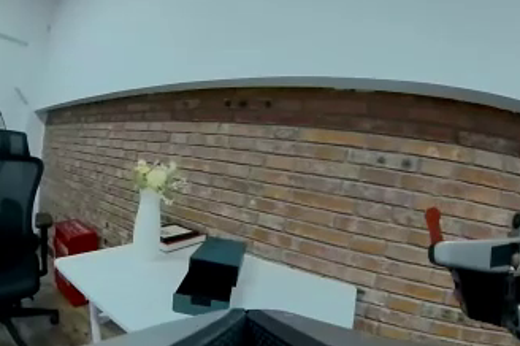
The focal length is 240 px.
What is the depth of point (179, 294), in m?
0.516
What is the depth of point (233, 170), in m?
1.013
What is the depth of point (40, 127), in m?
2.106
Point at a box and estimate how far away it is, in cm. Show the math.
Pixel: (210, 272)
Edges: (187, 271), (237, 284)
Span in the image = sqrt((237 - 187)^2 + (284 - 271)^2) = 52 px
Physical span: about 14.8 cm
Depth = focal length * physical span / span in the image = 240 * 14.8 / 52 = 68.3 cm
